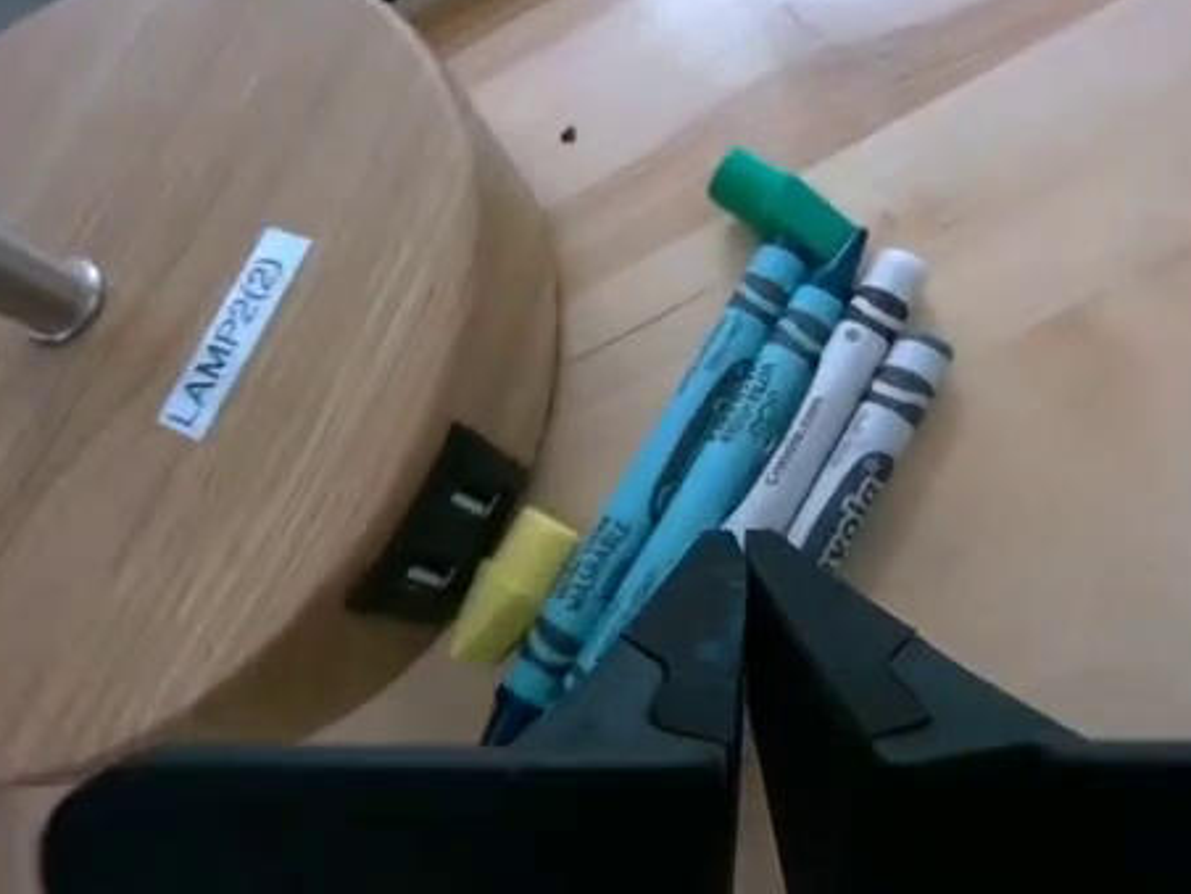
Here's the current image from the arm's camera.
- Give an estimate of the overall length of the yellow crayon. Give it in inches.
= 0.9
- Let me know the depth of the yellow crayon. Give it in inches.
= 4.8
